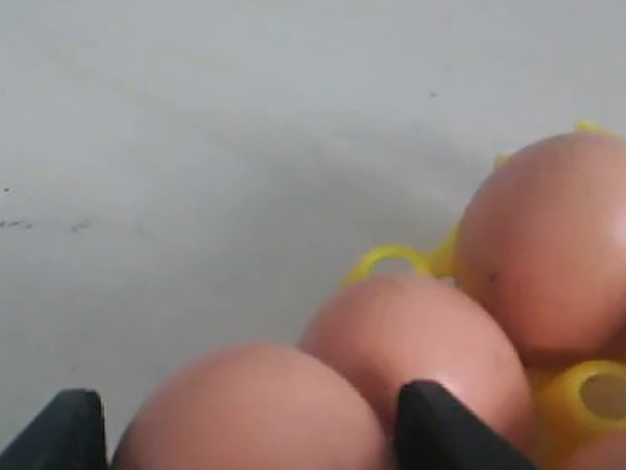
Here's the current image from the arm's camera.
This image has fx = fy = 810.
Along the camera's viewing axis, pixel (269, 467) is 10 cm out.
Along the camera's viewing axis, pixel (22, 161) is 30 cm out.
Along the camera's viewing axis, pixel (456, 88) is 29 cm out.
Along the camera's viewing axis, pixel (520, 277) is 16 cm out.
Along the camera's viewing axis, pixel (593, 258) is 16 cm out.
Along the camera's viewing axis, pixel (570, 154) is 16 cm out.
